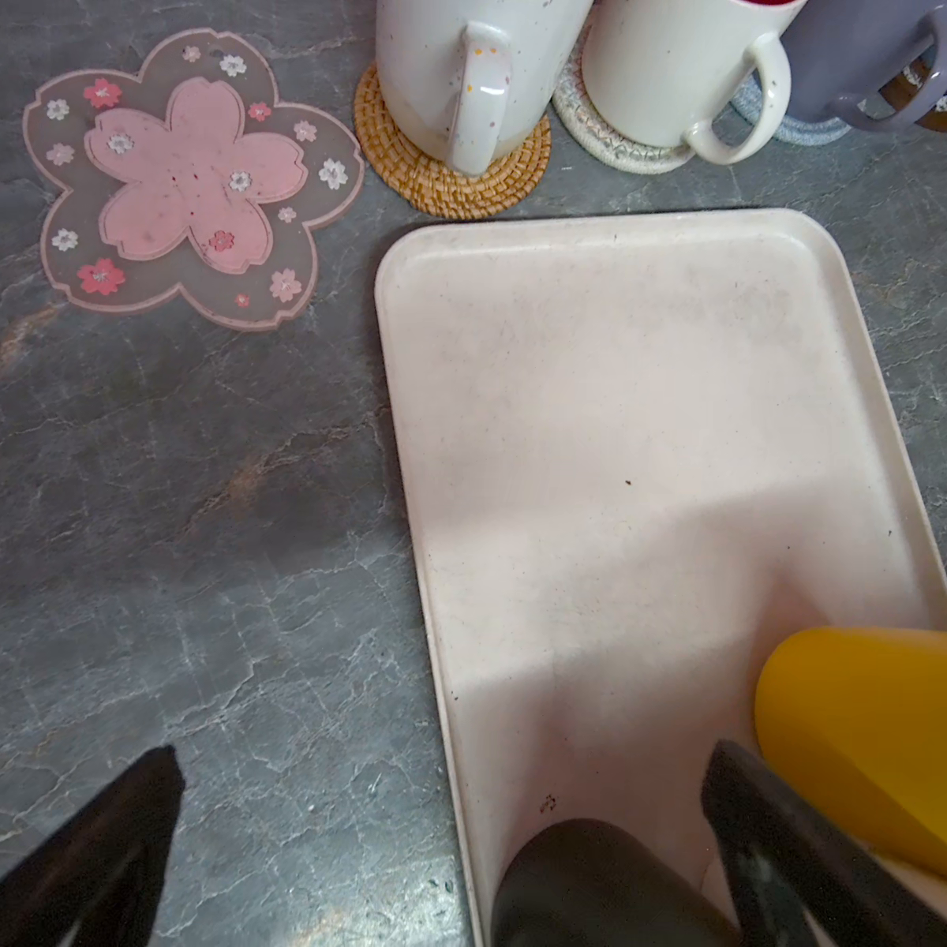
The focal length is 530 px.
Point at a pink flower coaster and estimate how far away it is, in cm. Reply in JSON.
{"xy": [203, 172], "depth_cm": 25.9}
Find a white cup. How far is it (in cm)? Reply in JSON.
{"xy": [472, 57], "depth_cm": 18.7}
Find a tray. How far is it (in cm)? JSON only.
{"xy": [666, 501], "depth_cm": 26.8}
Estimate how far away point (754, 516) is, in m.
0.275
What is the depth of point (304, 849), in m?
0.213
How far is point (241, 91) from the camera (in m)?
0.271
